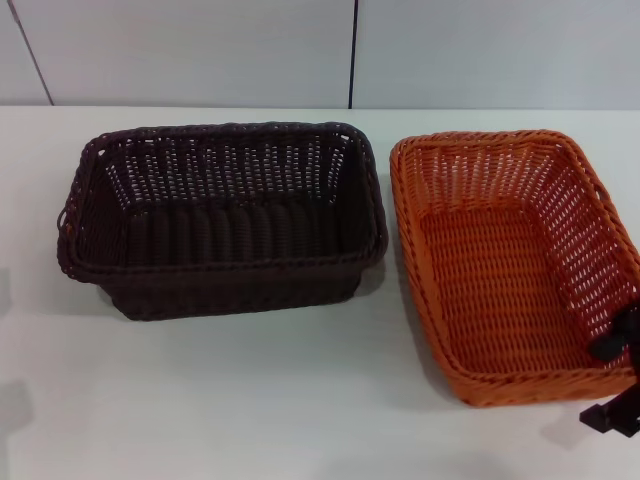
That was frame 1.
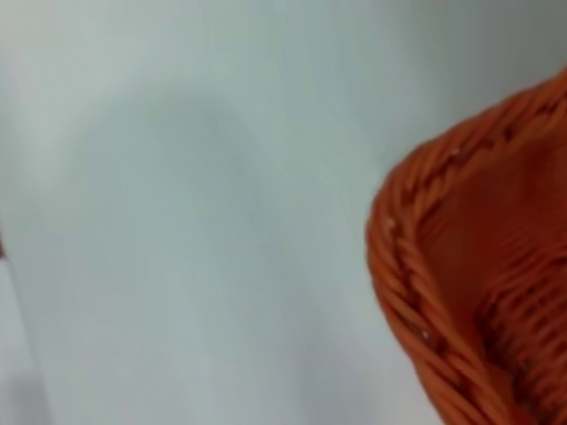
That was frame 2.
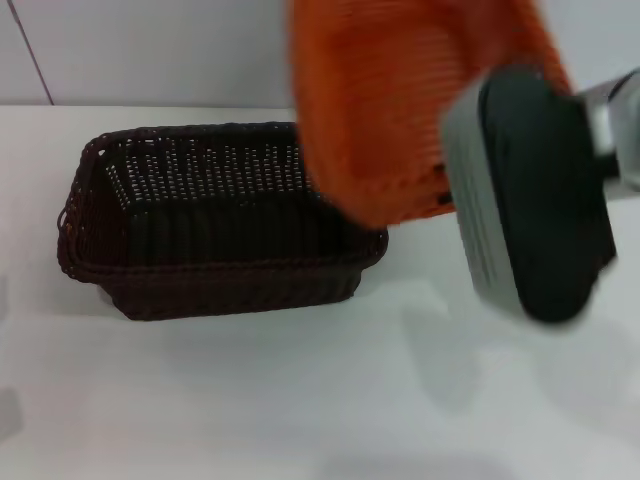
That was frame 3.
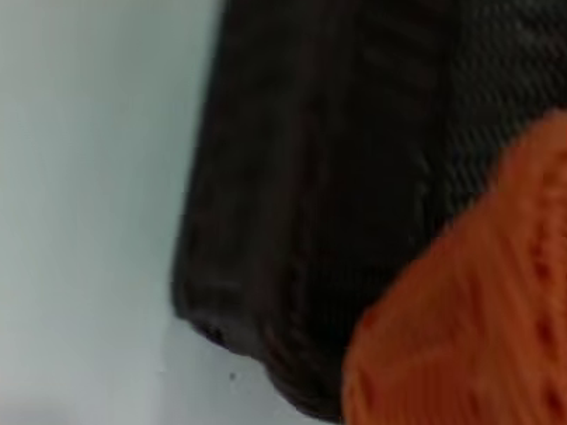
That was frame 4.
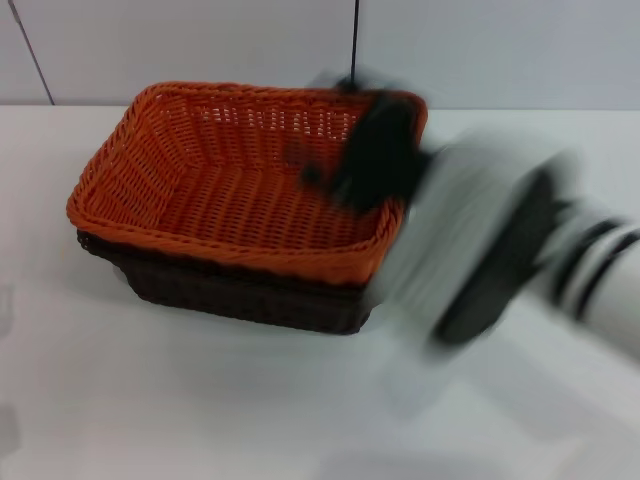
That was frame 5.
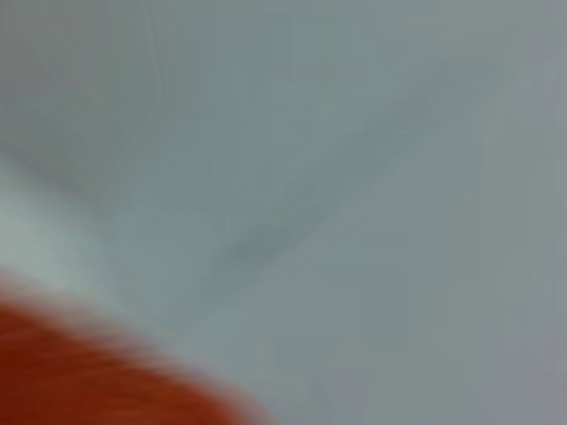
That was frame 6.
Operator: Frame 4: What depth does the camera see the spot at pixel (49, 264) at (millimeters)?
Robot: 333
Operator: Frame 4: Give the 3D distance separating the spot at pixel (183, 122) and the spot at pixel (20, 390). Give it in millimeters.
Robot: 128
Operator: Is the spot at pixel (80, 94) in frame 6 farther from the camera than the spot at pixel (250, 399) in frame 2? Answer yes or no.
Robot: Yes
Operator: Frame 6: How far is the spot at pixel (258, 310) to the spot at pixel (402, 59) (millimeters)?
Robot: 198
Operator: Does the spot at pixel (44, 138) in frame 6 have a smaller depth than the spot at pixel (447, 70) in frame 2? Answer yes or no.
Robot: No
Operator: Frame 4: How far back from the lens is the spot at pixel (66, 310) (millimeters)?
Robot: 337
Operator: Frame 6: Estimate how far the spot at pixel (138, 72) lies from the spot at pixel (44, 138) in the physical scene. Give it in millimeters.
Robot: 89
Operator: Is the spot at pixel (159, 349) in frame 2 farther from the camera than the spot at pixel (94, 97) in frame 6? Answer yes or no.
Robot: No
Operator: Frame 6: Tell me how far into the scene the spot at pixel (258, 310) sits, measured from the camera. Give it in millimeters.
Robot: 583
